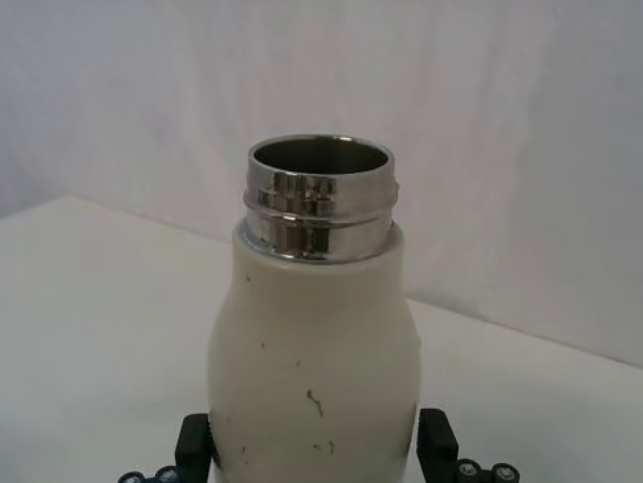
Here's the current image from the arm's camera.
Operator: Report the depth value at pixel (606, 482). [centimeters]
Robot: 31.9 centimeters.
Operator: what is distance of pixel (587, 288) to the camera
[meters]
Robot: 0.411 meters.
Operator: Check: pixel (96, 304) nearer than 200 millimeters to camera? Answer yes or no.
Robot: No.
